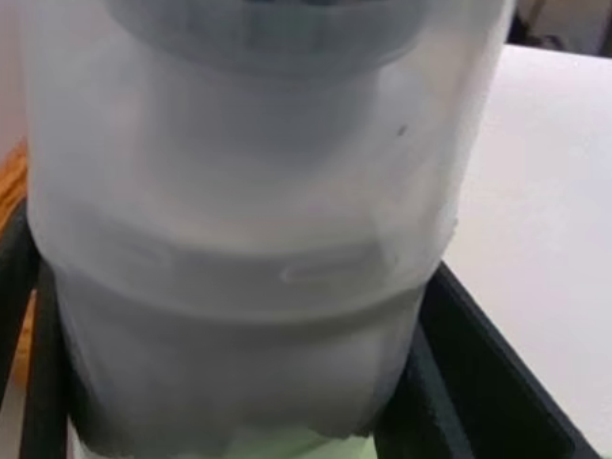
- At what distance from the camera does the spot at pixel (120, 84) appear?
- 9.3 cm
- At what distance from the camera does the spot at pixel (11, 87) appear?
- 43.7 cm
- At what distance from the camera does the spot at pixel (338, 56) appear?
- 9.0 cm
- At what distance from the camera does the spot at pixel (387, 345) appear?
- 11.7 cm
- At what distance from the camera does the spot at pixel (414, 376) appear?
- 12.1 cm
- At what distance from the camera does the spot at pixel (168, 234) appear?
- 10.0 cm
